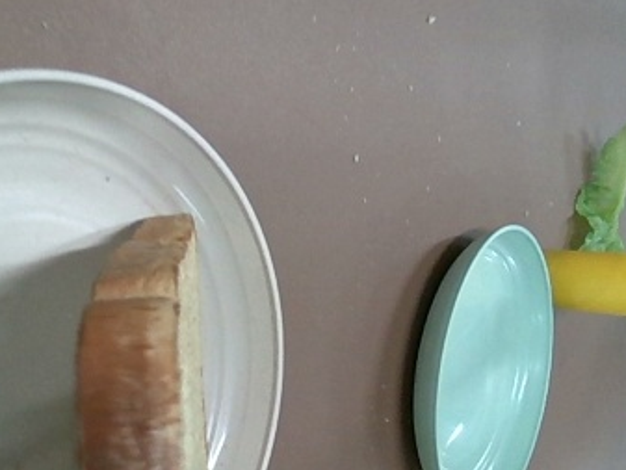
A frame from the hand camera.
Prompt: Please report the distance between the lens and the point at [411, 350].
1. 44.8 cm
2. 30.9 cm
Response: 1

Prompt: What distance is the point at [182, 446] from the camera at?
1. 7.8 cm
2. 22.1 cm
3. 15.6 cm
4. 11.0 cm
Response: 4

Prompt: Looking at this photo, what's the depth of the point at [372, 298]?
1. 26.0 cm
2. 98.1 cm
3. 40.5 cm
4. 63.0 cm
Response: 3

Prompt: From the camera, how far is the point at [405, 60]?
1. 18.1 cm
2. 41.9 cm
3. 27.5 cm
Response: 2

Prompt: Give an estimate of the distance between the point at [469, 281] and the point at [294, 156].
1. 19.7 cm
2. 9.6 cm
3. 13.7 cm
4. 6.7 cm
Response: 1

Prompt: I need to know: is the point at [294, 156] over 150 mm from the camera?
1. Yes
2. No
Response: 1

